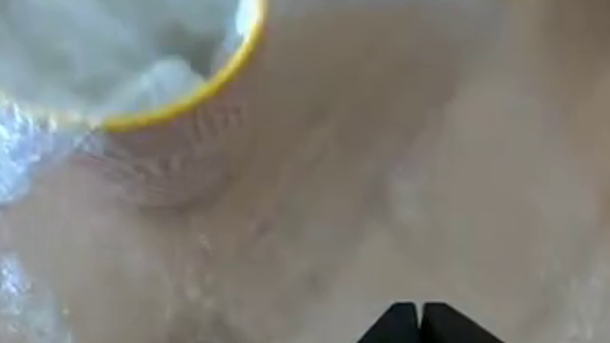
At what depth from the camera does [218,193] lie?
256 millimetres

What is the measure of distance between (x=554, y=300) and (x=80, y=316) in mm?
205

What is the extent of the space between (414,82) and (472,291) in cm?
10.2

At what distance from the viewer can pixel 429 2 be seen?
29.3 cm

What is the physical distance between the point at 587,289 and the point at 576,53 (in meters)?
0.121

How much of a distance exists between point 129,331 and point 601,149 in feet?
0.768

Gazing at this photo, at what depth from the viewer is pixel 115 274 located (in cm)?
24.2

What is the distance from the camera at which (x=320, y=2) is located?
0.287 metres

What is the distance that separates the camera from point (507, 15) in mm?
296

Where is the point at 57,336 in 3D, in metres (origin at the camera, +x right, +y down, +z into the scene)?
(-0.096, 0.065, 0.233)

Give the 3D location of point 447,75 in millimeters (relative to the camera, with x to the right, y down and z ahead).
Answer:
(69, -46, 283)

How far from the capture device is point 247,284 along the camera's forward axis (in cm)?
24.7

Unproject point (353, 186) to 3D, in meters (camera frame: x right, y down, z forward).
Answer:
(0.022, 0.007, 0.263)

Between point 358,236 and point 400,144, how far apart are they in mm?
48

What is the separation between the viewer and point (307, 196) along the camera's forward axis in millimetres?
260

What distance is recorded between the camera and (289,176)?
0.261 metres

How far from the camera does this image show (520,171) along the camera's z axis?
27.4 centimetres

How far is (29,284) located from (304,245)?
0.109 meters
